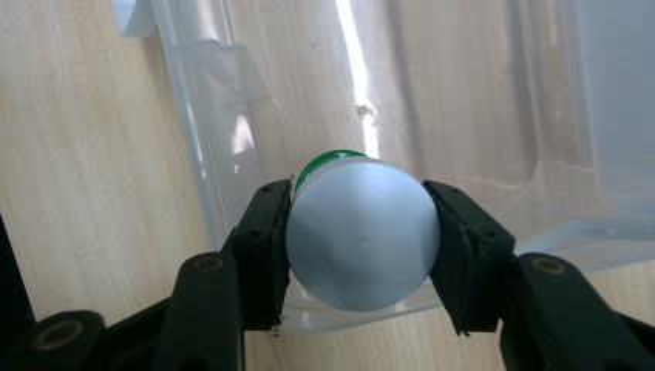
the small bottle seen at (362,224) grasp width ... 3.9 centimeters
